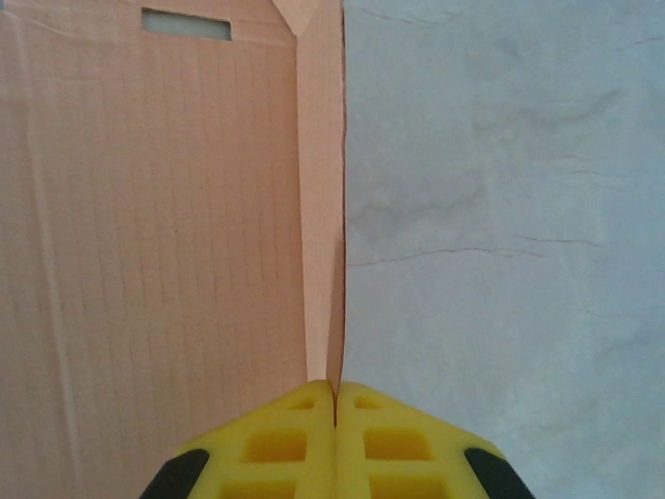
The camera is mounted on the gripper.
Estimate the depth separation of pixel x=637, y=453 relative to pixel x=605, y=143.
A: 3.4 centimeters
B: 4.8 centimeters
B
Estimate the depth separation of pixel x=161, y=402 relative to pixel x=429, y=440.
A: 3.8 centimeters
B: 2.4 centimeters
A
Estimate the depth separation of pixel x=554, y=286 relative to pixel x=369, y=453.
A: 6.5 centimeters
B: 10.4 centimeters
C: 4.1 centimeters
B
Estimate depth: pixel x=383, y=418.
A: 3.5 centimeters
B: 7.3 centimeters
B
What's the as-the-crow-flies distance from pixel x=605, y=143 to pixel x=383, y=418?
A: 34.6 centimeters
B: 17.5 centimeters
C: 24.6 centimeters
B
